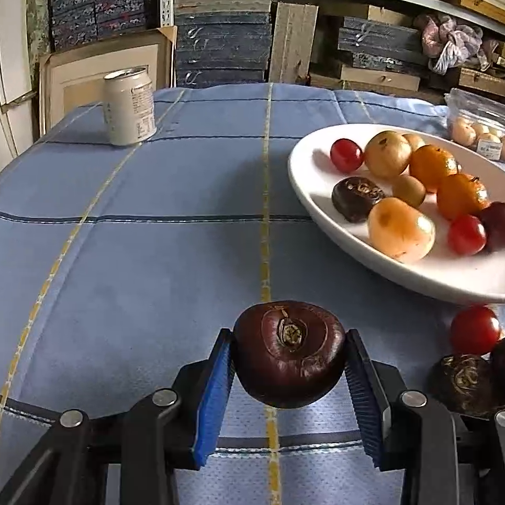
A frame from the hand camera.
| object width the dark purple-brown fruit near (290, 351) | 4 centimetres |
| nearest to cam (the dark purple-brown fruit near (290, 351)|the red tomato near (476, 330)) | the dark purple-brown fruit |
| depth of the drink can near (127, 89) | 29 centimetres |
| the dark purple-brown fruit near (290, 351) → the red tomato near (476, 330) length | 12 centimetres |
